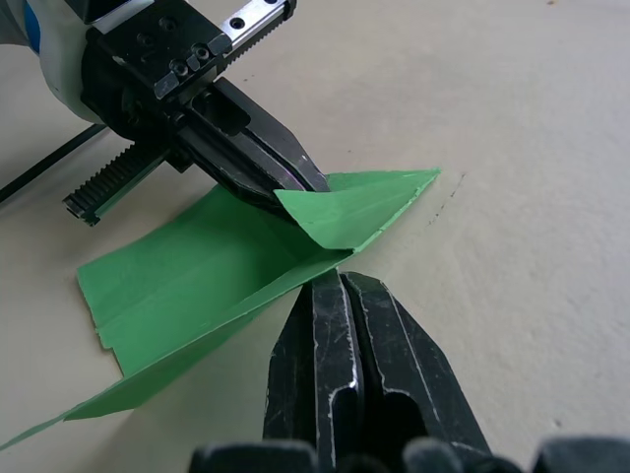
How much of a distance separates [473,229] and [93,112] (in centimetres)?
15.7

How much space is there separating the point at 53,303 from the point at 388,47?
220mm

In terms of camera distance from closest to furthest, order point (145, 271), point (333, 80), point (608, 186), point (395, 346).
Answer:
point (395, 346) → point (608, 186) → point (145, 271) → point (333, 80)

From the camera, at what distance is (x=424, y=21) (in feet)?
0.757

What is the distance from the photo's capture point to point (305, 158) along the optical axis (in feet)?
0.500

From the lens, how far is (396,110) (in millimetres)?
194

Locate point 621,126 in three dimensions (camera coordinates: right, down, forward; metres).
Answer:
(0.125, -0.044, 0.155)

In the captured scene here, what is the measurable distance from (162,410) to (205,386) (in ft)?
0.052

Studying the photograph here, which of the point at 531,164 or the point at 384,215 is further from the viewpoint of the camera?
the point at 531,164

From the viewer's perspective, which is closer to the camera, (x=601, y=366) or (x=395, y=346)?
(x=395, y=346)

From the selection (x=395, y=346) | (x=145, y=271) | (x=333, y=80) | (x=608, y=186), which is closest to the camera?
(x=395, y=346)

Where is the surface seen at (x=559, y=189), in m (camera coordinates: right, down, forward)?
(0.093, -0.017, 0.145)

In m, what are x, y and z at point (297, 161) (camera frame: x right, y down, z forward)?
(-0.007, -0.028, 0.150)

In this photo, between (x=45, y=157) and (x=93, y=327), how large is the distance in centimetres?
13.7

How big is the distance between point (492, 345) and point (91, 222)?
15.2cm

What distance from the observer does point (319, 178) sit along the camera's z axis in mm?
153

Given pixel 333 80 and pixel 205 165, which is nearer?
pixel 205 165

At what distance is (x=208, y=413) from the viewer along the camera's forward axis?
12.3cm

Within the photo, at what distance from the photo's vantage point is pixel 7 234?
0.204 metres

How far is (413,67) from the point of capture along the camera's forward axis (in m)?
0.211

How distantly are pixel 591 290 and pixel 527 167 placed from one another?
0.056 meters

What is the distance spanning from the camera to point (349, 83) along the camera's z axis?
21.6 centimetres

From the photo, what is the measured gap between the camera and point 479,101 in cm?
18.4
